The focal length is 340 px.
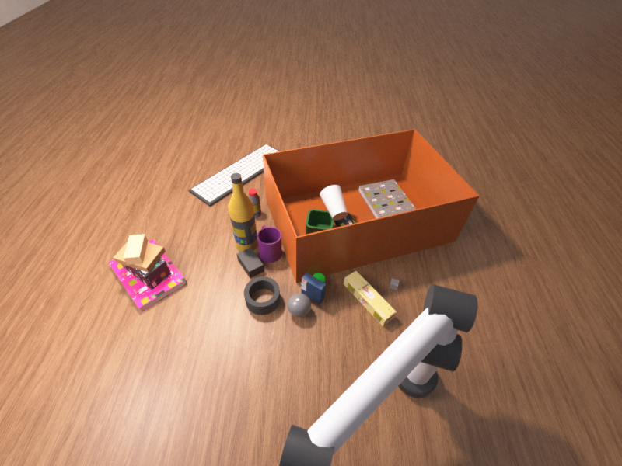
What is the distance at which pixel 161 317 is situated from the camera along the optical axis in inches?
39.65

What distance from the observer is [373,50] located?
2412mm

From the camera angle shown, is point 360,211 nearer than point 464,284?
No

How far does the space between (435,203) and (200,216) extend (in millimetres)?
884

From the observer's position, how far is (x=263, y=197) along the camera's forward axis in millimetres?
1365

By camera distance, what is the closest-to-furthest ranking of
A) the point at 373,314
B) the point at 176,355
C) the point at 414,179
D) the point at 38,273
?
the point at 176,355, the point at 373,314, the point at 38,273, the point at 414,179

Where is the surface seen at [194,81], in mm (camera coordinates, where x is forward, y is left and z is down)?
(2009, 677, -881)

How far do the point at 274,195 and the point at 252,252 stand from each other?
0.657 ft

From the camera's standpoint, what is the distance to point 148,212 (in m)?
1.290

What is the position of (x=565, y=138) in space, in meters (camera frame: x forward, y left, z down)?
(1.728, -1.276, -0.473)

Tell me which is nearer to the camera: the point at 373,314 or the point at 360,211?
the point at 373,314

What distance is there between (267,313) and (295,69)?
67.25 inches

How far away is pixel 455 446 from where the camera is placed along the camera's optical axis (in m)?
0.811

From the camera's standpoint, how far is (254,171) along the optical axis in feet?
4.748

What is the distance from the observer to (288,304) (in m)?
0.994

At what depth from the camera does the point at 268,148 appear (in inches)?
61.36

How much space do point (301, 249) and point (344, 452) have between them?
50.6 cm

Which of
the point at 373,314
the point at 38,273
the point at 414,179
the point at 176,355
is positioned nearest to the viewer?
the point at 176,355

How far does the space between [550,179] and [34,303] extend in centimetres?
197.9

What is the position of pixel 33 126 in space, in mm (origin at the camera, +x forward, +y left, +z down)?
(1648, 1325, -511)

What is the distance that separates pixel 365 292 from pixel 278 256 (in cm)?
30.8

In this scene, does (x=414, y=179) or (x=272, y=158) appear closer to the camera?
(x=272, y=158)

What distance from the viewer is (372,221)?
3.264ft
